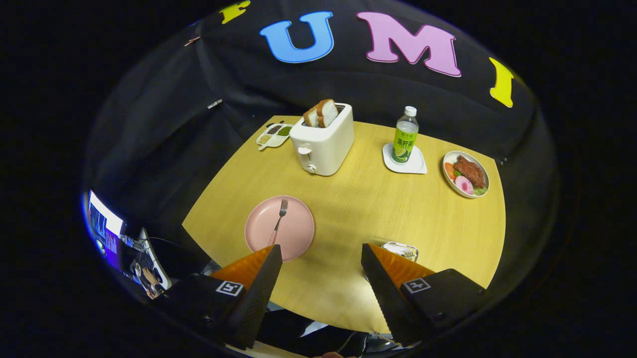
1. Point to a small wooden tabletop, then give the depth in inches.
x=358, y=214, 16.2 inches
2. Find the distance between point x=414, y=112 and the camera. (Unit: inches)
approx. 12.8 inches
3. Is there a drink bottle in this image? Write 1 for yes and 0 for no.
1
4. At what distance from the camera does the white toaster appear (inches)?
approx. 15.1 inches
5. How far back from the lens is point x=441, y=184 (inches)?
approx. 16.1 inches
